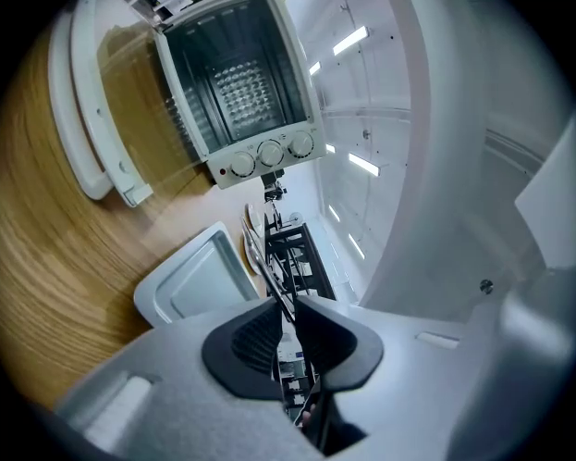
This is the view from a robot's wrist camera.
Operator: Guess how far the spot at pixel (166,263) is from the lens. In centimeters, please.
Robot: 12.5 centimeters
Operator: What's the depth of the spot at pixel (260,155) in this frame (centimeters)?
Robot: 25.9 centimeters
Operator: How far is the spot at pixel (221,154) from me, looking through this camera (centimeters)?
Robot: 25.1 centimeters
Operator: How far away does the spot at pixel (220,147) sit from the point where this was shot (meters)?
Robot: 0.259 meters
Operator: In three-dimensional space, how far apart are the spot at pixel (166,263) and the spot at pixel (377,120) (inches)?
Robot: 162.1 inches
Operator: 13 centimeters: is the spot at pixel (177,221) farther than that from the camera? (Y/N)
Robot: Y
